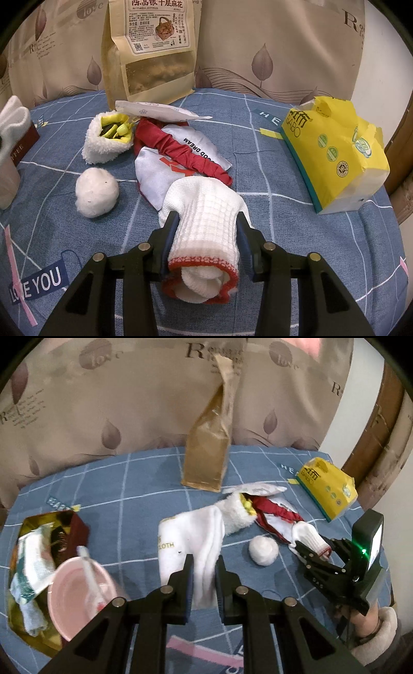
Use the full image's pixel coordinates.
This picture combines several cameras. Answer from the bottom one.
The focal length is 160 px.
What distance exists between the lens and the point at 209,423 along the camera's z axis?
0.657 ft

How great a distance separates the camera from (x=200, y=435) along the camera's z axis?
0.714ft

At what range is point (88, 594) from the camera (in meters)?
0.143

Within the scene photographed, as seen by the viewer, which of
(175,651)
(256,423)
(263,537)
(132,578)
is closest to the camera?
(175,651)

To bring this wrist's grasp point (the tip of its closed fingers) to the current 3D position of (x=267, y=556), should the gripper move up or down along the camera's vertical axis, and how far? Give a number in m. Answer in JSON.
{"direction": "down", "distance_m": 0.021}

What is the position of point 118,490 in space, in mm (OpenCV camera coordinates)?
(-171, -53, 283)

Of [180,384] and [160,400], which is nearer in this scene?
[180,384]

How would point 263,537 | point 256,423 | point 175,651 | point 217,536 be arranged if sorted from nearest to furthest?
point 217,536
point 175,651
point 263,537
point 256,423

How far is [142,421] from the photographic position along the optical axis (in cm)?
31.0

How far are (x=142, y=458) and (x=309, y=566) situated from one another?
40.1 centimetres

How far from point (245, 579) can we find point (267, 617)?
0.167 m

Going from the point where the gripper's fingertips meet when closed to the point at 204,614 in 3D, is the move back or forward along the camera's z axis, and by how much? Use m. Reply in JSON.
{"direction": "forward", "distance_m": 0.044}

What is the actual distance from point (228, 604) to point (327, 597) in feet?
0.583

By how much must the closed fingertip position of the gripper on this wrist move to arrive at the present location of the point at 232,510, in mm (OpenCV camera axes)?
(41, -43, 95)

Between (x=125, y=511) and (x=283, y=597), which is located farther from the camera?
(x=125, y=511)

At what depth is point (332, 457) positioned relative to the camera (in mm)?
533

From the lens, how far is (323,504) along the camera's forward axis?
0.297 metres

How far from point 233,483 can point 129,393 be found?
12.20 inches

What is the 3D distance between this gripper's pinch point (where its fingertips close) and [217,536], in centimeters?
2.5

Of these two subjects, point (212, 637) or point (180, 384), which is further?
point (180, 384)

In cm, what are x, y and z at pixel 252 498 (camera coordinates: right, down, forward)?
(8.2, -3.0, 25.8)

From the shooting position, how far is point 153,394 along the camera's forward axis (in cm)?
26.1

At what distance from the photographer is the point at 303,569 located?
8.64 inches

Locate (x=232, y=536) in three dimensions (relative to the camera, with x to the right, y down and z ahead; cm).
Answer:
(4.7, 3.3, 24.9)

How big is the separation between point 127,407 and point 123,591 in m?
0.365

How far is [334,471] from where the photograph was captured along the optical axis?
0.867 ft

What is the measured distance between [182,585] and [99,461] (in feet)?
1.325
